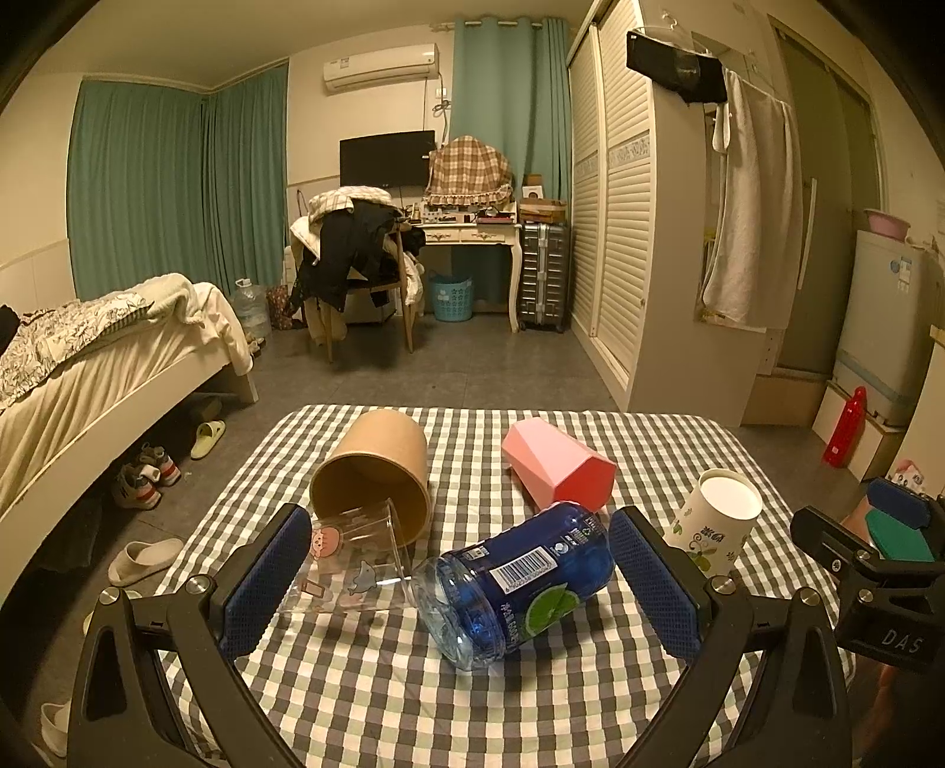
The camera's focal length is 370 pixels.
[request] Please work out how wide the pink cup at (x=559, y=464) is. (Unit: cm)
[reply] Approximately 6.4 cm
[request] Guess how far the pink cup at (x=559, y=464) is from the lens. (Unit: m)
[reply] Approximately 0.265 m
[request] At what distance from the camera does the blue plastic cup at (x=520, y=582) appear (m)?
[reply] Approximately 0.167 m
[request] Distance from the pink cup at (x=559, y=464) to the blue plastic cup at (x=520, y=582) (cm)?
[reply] Approximately 11.6 cm
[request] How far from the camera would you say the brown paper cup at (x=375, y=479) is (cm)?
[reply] Approximately 26.5 cm
